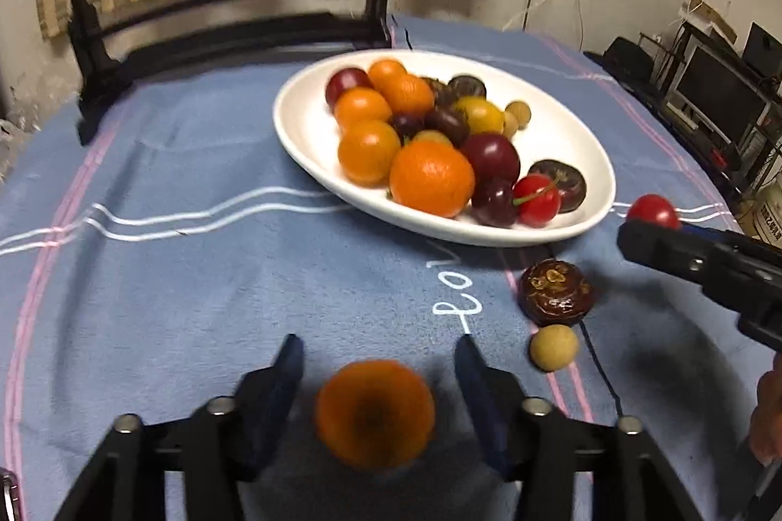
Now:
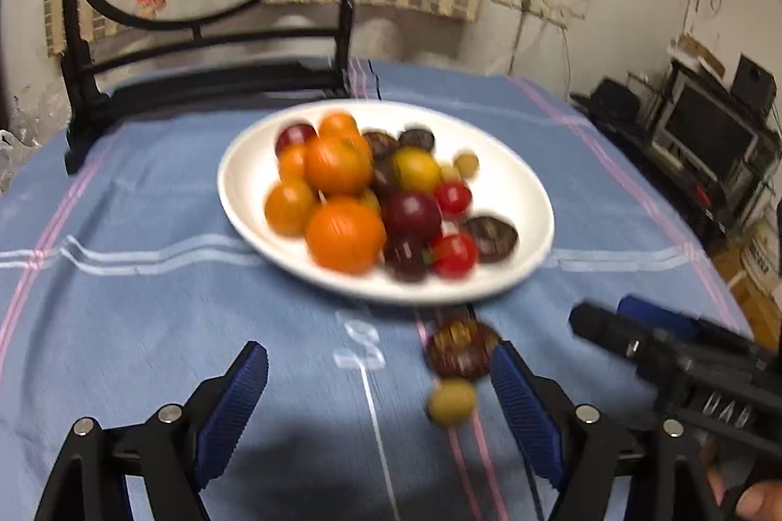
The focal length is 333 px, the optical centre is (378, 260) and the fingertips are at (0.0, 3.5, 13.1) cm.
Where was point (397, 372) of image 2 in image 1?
[495, 318]
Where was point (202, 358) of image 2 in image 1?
[279, 322]
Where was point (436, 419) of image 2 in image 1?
[539, 365]
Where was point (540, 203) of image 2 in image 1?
[594, 151]
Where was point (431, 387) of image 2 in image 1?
[530, 333]
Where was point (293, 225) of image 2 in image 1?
[377, 166]
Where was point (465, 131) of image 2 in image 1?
[511, 81]
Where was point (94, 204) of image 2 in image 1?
[118, 169]
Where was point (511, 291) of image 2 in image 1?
[580, 236]
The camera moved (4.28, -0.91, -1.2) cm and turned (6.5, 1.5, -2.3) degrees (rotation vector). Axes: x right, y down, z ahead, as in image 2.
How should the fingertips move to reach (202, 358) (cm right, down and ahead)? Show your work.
In image 1: (279, 322)
Lens distortion: too large to triangulate
Depth by eye ≈ 15.4 cm
Right of the camera ≈ -9.3 cm
Down from the camera ≈ 5.2 cm
Offset = (right, down, depth) - fingertips = (-9.3, 5.2, 15.4) - (0.0, 3.5, 13.1) = (-9.3, 1.7, 2.3) cm
Would the fingertips close on that exact spot? no
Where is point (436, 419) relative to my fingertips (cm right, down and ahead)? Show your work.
In image 1: (539, 365)
Lens distortion: too large to triangulate
Depth by eye ≈ 14.4 cm
Right of the camera ≈ 2.8 cm
Down from the camera ≈ 7.6 cm
Offset = (right, down, depth) - fingertips = (2.8, 7.6, 14.4) - (0.0, 3.5, 13.1) = (2.8, 4.1, 1.3) cm
Would the fingertips close on that exact spot? no
